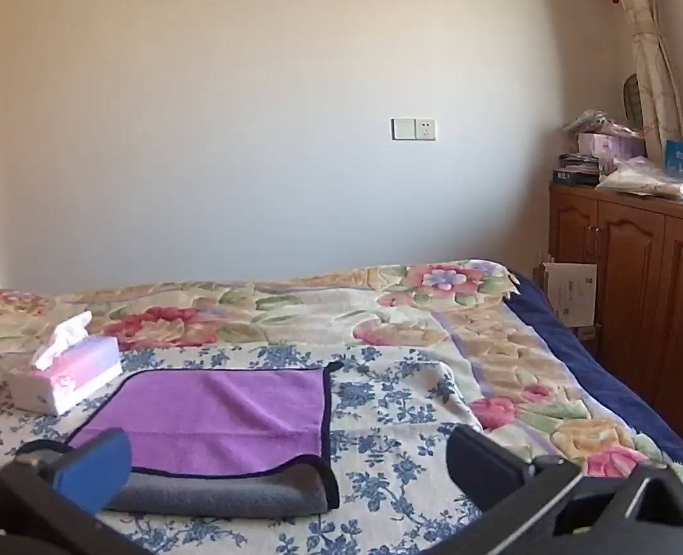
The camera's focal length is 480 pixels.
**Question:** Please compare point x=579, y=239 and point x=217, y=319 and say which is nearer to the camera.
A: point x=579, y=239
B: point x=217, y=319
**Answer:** B

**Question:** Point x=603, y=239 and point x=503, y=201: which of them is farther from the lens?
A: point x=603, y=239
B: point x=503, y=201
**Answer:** B

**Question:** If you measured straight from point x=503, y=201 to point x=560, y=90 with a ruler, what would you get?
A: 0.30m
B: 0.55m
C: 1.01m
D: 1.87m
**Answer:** B

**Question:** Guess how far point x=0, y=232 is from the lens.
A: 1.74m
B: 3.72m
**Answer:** A

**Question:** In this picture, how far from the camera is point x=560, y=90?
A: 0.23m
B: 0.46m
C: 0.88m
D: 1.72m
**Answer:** D

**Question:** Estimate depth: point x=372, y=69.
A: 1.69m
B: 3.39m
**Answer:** A

